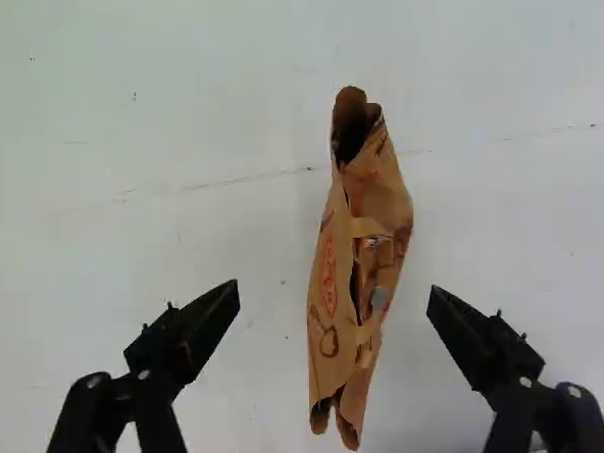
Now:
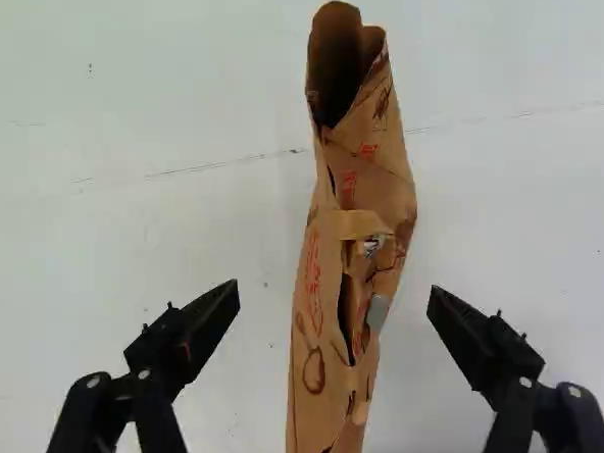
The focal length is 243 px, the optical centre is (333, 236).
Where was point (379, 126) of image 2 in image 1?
[378, 160]
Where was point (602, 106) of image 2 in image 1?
[576, 131]
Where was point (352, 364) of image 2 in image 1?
[359, 325]
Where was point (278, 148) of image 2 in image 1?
[296, 165]
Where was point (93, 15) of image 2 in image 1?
[139, 50]
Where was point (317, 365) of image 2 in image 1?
[331, 339]
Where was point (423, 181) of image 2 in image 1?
[420, 195]
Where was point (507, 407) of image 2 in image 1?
on the gripper
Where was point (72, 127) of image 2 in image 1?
[119, 145]
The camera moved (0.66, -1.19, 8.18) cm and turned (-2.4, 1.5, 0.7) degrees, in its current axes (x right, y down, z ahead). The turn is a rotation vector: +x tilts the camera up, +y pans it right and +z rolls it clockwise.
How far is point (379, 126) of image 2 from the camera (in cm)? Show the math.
Match in image 1: (378, 160)
Lens distortion: small
Without the rotation = (378, 160) rotated by (2.4, -1.5, -0.7) degrees = (371, 149)
Parallax in y = 149 - 126 = 23 px
Pixels from centre = 149 - 236 = -87 px
Depth = (focal length * move down - pixels from centre * move ahead) / parallax = (243 * (-1.19) - (-87) * 8.18) / 23 = (-289.17 - (-711.66)) / 23 = 422.49 / 23 = 18.4 cm
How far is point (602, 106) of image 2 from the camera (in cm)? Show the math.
Match in image 1: (576, 131)
Lens distortion: too large to triangulate
Depth by eye ≈ 42.8 cm
